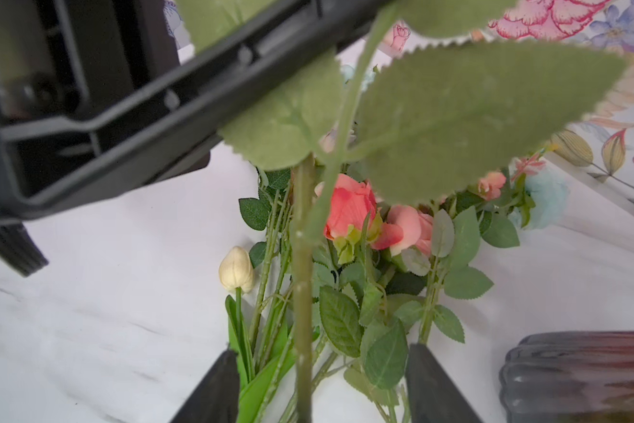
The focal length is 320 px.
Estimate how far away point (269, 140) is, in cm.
6.8
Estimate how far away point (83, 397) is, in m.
0.292
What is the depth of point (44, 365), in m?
0.305
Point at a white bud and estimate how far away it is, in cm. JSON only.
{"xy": [236, 270], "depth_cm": 31.9}
